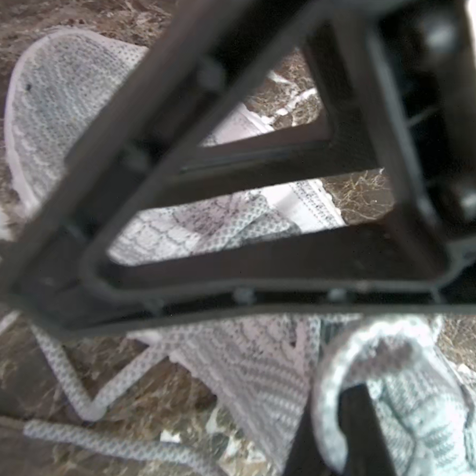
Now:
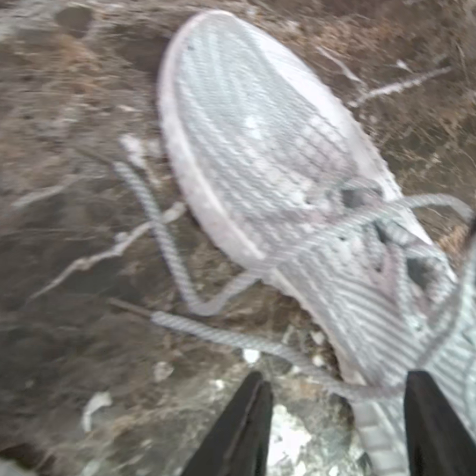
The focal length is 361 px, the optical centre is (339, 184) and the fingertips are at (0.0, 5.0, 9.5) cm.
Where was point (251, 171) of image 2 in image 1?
[118, 237]
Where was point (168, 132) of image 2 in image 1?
[21, 195]
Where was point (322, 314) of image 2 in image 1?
[229, 407]
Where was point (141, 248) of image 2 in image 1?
[11, 342]
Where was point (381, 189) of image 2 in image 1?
[297, 225]
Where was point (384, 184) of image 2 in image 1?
[308, 216]
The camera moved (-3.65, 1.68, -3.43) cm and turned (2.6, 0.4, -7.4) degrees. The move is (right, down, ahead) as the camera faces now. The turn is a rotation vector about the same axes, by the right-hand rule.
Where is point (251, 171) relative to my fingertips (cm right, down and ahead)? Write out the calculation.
Same point in image 1: (118, 237)
Lens distortion: small
Without the rotation = (118, 237) rotated by (-2.6, -0.4, 7.4) degrees = (107, 225)
Disparity in x = 107 - 251 = -144 px
Pixels from centre = 107 - 339 = -232 px
Depth = (focal length × move right - pixels from centre × move ahead) / disparity = (361 × (-3.65) - (-232) × (-3.43)) / (-144) = (-1317.65 - 795.76) / (-144) = -2113.41 / (-144) = 14.7 cm
Right of the camera = (x - centre x) × depth / focal length = (251 - 339) × 14.7 / 361 = -3.6 cm
Down from the camera = (y - centre y) × depth / focal length = (171 - 184) × 14.7 / 361 = -0.5 cm
From the fingertips = (right, down, depth) - fingertips = (-3.6, -0.5, 14.7) - (0.0, 5.0, 9.5) = (-3.6, -5.5, 5.2) cm
Is that point where the fingertips would close? no
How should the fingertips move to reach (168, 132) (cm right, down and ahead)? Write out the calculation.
Same point in image 1: (21, 195)
Lens distortion: small
Without the rotation = (21, 195) rotated by (-2.6, -0.4, 7.4) degrees = (17, 170)
Disparity in x = 17 - 168 = -151 px
Pixels from centre = 17 - 339 = -322 px
Depth = (focal length × move right - pixels from centre × move ahead) / disparity = (361 × (-3.65) - (-322) × (-3.43)) / (-151) = (-1317.65 - 1104.46) / (-151) = -2422.11 / (-151) = 16.0 cm
Right of the camera = (x - centre x) × depth / focal length = (168 - 339) × 16.0 / 361 = -7.6 cm
Down from the camera = (y - centre y) × depth / focal length = (132 - 184) × 16.0 / 361 = -2.3 cm
From the fingertips = (right, down, depth) - fingertips = (-7.6, -2.3, 16.0) - (0.0, 5.0, 9.5) = (-7.6, -7.3, 6.5) cm
Is that point where the fingertips would close? no
